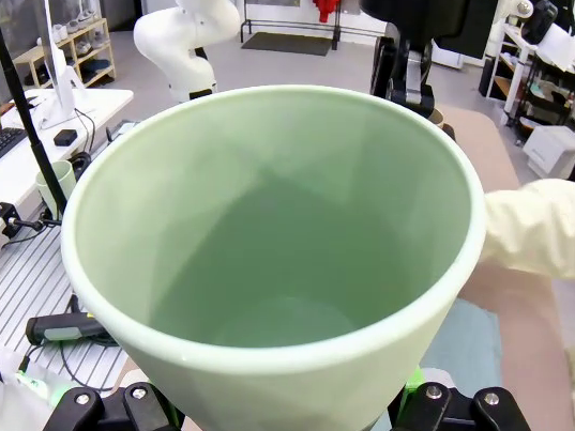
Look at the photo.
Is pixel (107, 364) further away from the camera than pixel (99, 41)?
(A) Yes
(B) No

B

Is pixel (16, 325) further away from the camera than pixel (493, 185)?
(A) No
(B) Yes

A

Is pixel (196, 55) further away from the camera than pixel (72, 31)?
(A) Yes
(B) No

B

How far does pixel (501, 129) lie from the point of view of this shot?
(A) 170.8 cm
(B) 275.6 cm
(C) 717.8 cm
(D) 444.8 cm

B

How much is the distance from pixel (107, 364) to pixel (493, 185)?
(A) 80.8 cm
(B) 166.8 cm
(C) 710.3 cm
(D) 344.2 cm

A

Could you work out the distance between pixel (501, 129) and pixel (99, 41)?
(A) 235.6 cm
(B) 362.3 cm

B

